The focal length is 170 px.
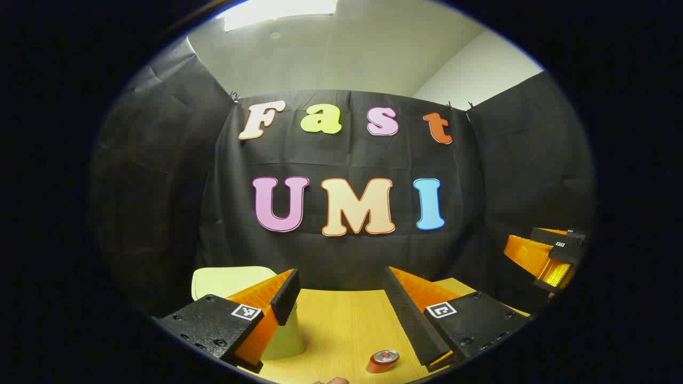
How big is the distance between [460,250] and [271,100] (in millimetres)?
1455

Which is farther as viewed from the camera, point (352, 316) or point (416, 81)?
point (416, 81)

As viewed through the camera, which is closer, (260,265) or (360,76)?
(260,265)

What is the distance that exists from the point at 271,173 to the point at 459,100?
1.410 metres

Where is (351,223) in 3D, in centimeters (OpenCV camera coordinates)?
(4.4, 15.1, 74.5)

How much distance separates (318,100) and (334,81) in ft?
3.352

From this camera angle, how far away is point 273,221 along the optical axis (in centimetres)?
75.7

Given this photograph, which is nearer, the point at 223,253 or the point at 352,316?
the point at 352,316

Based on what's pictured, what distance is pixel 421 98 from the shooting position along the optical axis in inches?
54.26

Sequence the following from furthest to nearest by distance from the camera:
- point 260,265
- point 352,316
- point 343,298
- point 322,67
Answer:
point 322,67 → point 260,265 → point 343,298 → point 352,316

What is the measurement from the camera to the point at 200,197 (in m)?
0.683

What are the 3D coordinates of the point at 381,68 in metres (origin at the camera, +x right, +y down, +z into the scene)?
(0.420, -1.485, 1.260)

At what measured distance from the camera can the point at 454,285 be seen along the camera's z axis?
21.69 inches

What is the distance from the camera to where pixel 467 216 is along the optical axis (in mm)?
679

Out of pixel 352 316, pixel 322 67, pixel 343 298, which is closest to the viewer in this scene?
pixel 352 316

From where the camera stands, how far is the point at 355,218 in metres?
0.747

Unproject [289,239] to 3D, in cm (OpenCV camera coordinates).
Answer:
(-24.7, 24.8, 74.6)

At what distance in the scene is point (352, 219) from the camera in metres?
0.747

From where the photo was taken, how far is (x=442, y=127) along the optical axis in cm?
80.4

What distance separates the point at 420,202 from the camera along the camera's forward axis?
0.746 meters

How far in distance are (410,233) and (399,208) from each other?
0.146 metres

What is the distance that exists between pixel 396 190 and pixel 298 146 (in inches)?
21.32

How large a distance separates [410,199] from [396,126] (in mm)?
452
